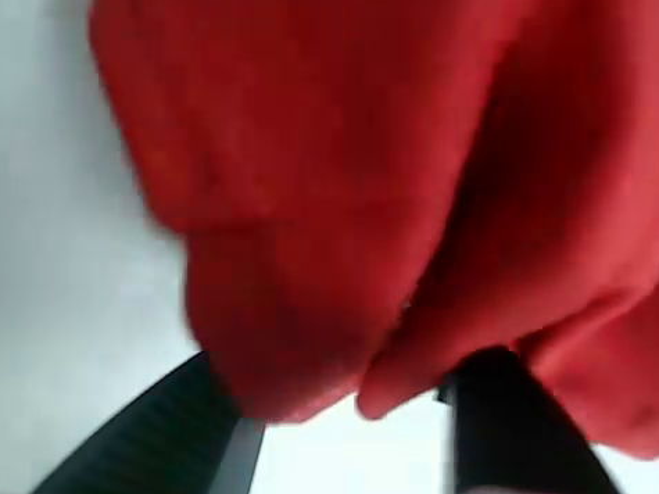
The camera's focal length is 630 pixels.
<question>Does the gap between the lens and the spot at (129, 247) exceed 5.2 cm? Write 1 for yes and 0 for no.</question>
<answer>1</answer>
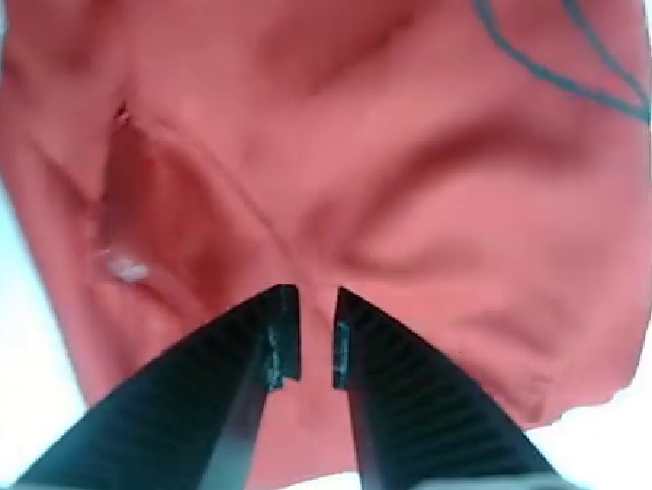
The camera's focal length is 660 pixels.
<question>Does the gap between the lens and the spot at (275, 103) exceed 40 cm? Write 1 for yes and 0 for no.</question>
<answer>0</answer>
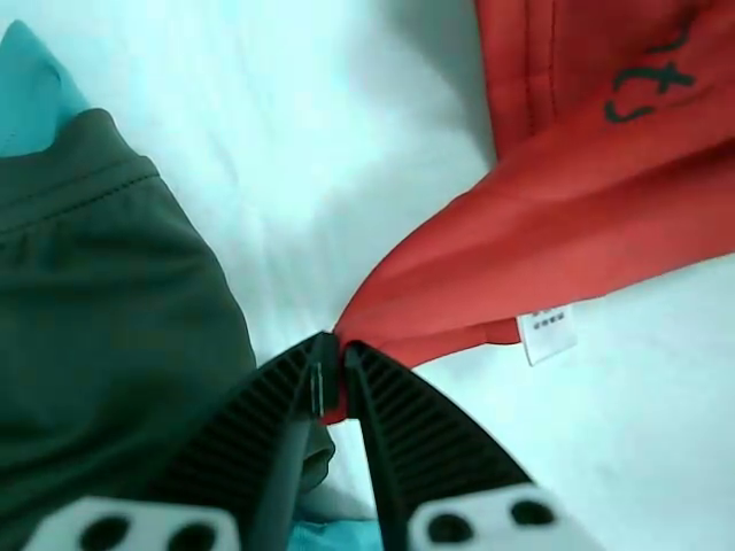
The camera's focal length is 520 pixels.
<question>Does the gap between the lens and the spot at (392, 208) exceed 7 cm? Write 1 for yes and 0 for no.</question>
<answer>1</answer>
